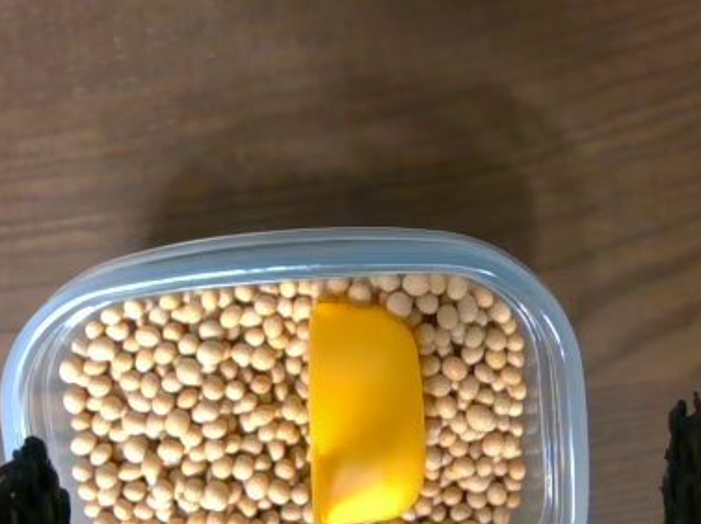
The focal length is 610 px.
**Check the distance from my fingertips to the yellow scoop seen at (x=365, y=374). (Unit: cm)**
Around 7.1 cm, I'd say.

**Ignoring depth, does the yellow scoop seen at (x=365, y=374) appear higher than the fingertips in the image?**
Yes.

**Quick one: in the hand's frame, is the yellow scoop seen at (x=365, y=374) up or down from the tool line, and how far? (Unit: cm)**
It's 2.4 cm down.

